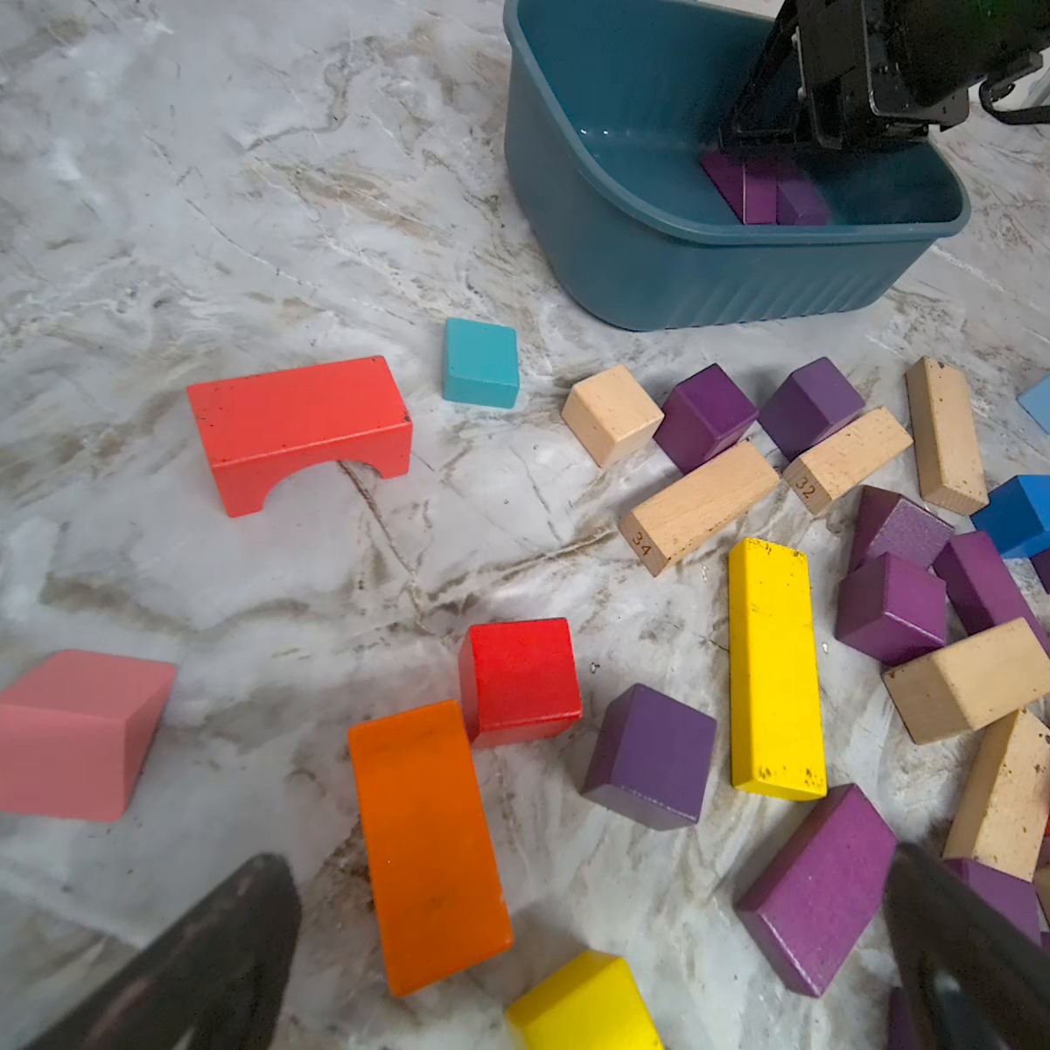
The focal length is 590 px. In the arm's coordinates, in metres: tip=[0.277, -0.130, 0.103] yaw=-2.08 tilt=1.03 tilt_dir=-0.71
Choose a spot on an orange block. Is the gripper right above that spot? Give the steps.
Orange block: pixel (440, 906)
Going straight down, the gripper lands at: (516, 883)
Offset right in the picture ≈ -0.018 m
Offset up in the picture ≈ -0.005 m
Picture right, in the arm's axes = (cos(yaw), sin(yaw)) = (cos(-2.08), sin(-2.08)) = (-0.487, -0.873)
Picture up, in the arm's axes = (-sin(yaw), cos(yaw)) = (0.873, -0.487)
Move = offset right × picture right + offset up × picture up = -0.018 × (-0.487, -0.873) + (-0.005) × (0.873, -0.487) = (0.004, 0.018) m
Target = tip + move = (0.277, -0.130) + (0.004, 0.018) = (0.281, -0.112) m
Length of the move = √(0.004² + 0.018²) = 0.018 m
Lined up (within 0.02 m)? 0.018 < 0.02, so yes
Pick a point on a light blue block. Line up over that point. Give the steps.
Light blue block: pixel (481, 347)
Going straight down, the gripper lands at: (516, 883)
Offset right in the picture ≈ -0.023 m
Offset up in the picture ≈ 0.171 m
Picture right, in the arm's axes = (cos(yaw), sin(yaw)) = (cos(-2.08), sin(-2.08)) = (-0.487, -0.873)
Picture up, in the arm's axes = (-sin(yaw), cos(yaw)) = (0.873, -0.487)
Move = offset right × picture right + offset up × picture up = -0.023 × (-0.487, -0.873) + 0.171 × (0.873, -0.487) = (0.160, -0.063) m
Target = tip + move = (0.277, -0.130) + (0.160, -0.063) = (0.437, -0.193) m
Length of the move = √(0.160² + (-0.063)²) = 0.172 m
Already lined up (within 0.02 m)? 0.172 ≥ 0.02, so no
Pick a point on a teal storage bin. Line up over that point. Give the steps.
Teal storage bin: pixel (627, 71)
Going straight down, the gripper lands at: (516, 883)
Offset right in the picture ≈ 0.034 m
Offset up in the picture ≈ 0.361 m
Picture right, in the arm's axes = (cos(yaw), sin(yaw)) = (cos(-2.08), sin(-2.08)) = (-0.487, -0.873)
Picture up, in the arm's axes = (-sin(yaw), cos(yaw)) = (0.873, -0.487)
Move = offset right × picture right + offset up × picture up = 0.034 × (-0.487, -0.873) + 0.361 × (0.873, -0.487) = (0.299, -0.205) m
Target = tip + move = (0.277, -0.130) + (0.299, -0.205) = (0.576, -0.335) m
Length of the move = √(0.299² + (-0.205)²) = 0.363 m
Already lined up (within 0.02 m)? 0.363 ≥ 0.02, so no
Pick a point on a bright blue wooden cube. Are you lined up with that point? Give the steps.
Bright blue wooden cube: pixel (1030, 519)
Going straight down, the gripper lands at: (516, 883)
Offset right in the picture ≈ 0.237 m
Offset up in the picture ≈ 0.142 m
Picture right, in the arm's axes = (cos(yaw), sin(yaw)) = (cos(-2.08), sin(-2.08)) = (-0.487, -0.873)
Picture up, in the arm's axes = (-sin(yaw), cos(yaw)) = (0.873, -0.487)
Move = offset right × picture right + offset up × picture up = 0.237 × (-0.487, -0.873) + 0.142 × (0.873, -0.487) = (0.009, -0.276) m
Target = tip + move = (0.277, -0.130) + (0.009, -0.276) = (0.286, -0.406) m
Length of the move = √(0.009² + (-0.276)²) = 0.276 m
Lined up (within 0.02 m)? 0.276 ≥ 0.02, so no
